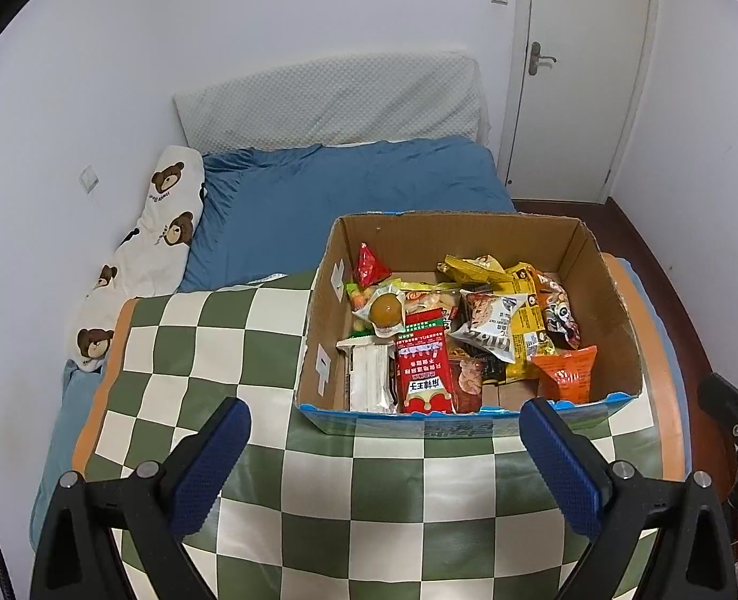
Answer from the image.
Give me the depth of the open cardboard box at 322,336.
(A) 1.020 m (B) 0.598 m (C) 1.739 m (D) 0.351 m
D
closer to camera: the blue sheet at 349,197 or the orange packet at 566,374?
(A) the orange packet (B) the blue sheet
A
At what distance from the camera does the bear-print pillow at 150,239 appear?
(A) 0.126 m (B) 1.006 m (C) 0.503 m (D) 0.252 m
B
How much extra depth does the white headboard cushion at 327,100 have over the red packet at 424,377?
(A) 1.599 m (B) 0.969 m
B
